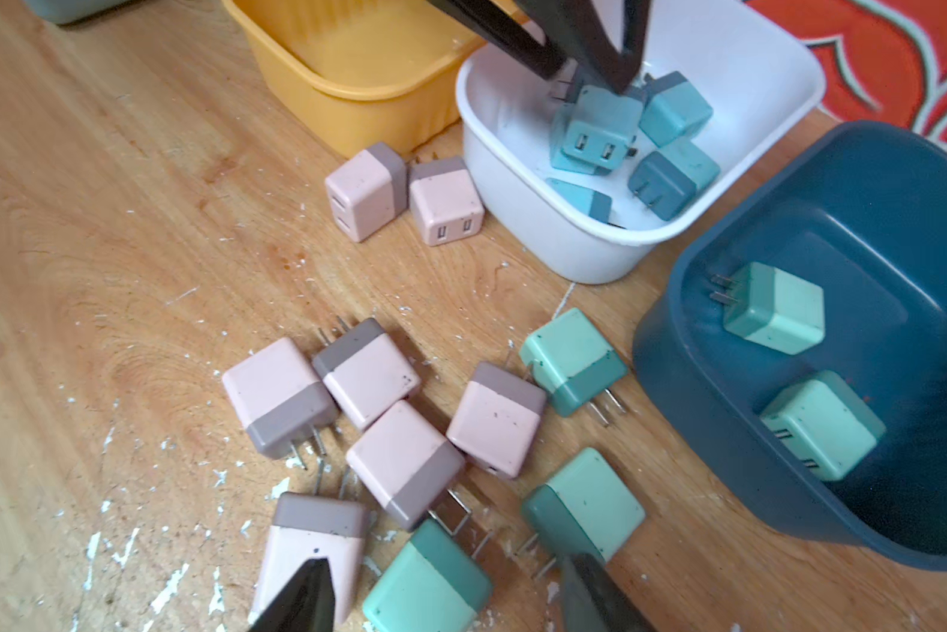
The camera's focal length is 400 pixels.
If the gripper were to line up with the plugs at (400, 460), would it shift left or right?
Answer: left
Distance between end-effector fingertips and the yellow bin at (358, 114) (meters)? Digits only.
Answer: 0.245
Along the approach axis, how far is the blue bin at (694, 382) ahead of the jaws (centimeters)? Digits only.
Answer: 10.1
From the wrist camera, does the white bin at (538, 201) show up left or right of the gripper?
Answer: right
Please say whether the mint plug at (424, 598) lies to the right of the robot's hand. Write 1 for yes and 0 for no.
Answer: 0
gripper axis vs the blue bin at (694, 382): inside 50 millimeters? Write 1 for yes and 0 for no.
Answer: 0
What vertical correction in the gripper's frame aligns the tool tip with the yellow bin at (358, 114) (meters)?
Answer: up by 0.096
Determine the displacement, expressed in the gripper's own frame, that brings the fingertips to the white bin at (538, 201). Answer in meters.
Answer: right by 0.050, up by 0.054 and forward by 0.175
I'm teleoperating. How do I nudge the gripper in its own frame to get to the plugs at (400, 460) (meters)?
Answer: left by 0.023, down by 0.042 and forward by 0.086
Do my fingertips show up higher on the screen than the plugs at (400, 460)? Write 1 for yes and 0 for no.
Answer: 0
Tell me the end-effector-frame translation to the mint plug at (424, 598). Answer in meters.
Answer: left by 0.010, down by 0.078 and forward by 0.047
